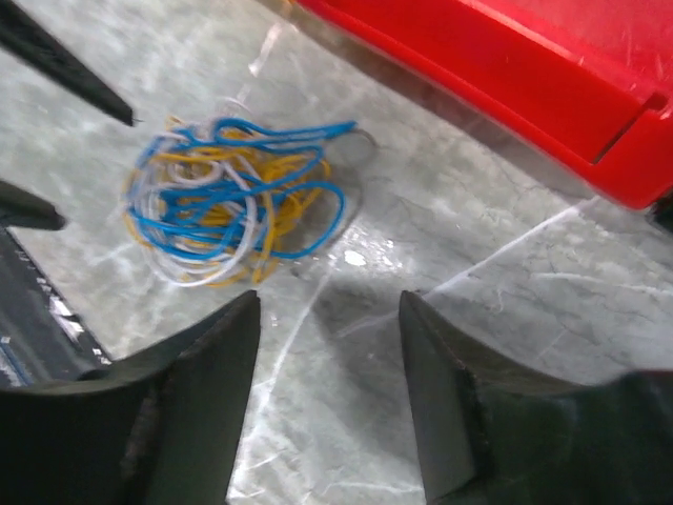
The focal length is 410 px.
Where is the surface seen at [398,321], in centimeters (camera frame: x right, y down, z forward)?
(2.0, 2.6, 15.5)

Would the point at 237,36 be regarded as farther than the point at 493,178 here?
Yes

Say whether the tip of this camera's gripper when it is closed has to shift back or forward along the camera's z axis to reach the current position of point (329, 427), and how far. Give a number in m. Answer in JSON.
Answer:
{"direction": "forward", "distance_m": 0.020}

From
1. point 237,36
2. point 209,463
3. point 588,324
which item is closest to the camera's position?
point 209,463

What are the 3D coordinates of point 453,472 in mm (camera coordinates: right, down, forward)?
(20, 41, 76)

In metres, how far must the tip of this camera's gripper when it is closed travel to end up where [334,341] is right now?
0.025

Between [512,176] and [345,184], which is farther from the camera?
[345,184]

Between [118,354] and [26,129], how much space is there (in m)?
0.149

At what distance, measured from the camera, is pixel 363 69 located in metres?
0.155

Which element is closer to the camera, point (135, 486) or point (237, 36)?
point (135, 486)

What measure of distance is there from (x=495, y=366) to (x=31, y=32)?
11.7 cm

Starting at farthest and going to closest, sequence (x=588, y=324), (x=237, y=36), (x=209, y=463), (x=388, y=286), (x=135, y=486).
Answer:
1. (x=237, y=36)
2. (x=388, y=286)
3. (x=588, y=324)
4. (x=209, y=463)
5. (x=135, y=486)

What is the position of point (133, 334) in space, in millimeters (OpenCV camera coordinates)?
(-112, 44, 217)

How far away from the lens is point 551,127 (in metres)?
0.099

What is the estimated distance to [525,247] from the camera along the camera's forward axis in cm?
13.5

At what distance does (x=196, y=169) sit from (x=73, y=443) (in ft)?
0.336

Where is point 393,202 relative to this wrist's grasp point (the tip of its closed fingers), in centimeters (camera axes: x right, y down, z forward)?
(2.4, -3.6, 0.4)

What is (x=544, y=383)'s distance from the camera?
0.070 meters

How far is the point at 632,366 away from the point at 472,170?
0.256 feet

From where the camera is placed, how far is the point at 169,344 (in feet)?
0.311

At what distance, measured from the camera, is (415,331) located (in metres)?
0.116

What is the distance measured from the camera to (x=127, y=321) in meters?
0.218

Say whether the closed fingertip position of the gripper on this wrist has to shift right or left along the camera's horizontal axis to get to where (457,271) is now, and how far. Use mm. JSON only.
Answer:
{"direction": "right", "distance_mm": 45}

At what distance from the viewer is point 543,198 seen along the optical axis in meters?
0.132

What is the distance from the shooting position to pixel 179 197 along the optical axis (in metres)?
0.138

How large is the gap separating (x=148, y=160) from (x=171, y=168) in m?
0.010

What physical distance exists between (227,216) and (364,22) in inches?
2.97
